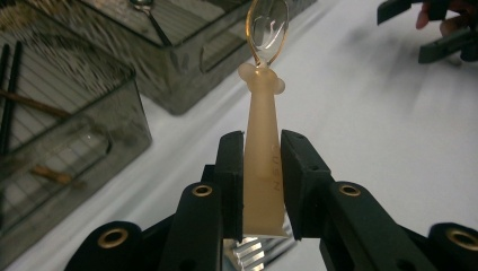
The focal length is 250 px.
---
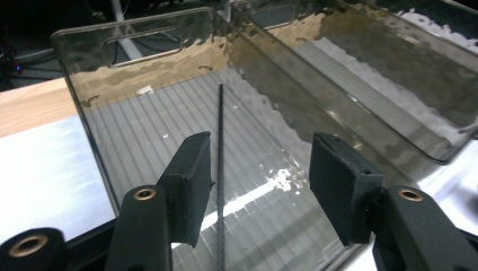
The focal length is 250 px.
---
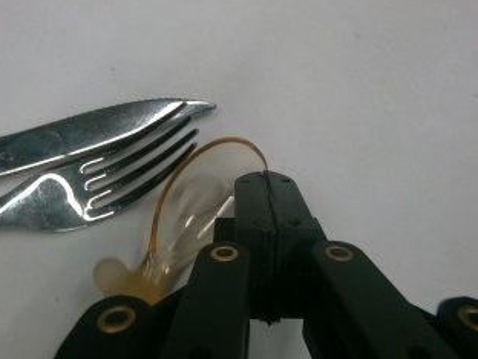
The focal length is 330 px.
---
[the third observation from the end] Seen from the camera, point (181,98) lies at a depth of 218 millimeters.
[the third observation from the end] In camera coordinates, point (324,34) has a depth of 344 millimeters.
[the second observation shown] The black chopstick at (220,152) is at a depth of 235 millimeters.
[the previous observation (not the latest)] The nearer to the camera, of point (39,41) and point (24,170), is point (24,170).
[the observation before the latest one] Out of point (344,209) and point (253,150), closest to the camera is point (344,209).
